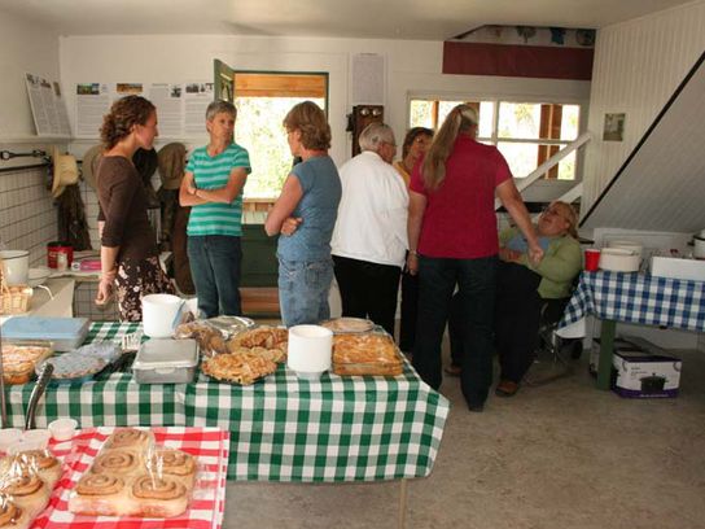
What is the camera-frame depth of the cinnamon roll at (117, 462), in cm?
128.6
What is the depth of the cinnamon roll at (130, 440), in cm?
138.7
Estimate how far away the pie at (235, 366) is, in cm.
189.2
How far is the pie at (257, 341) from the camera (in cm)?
208.2
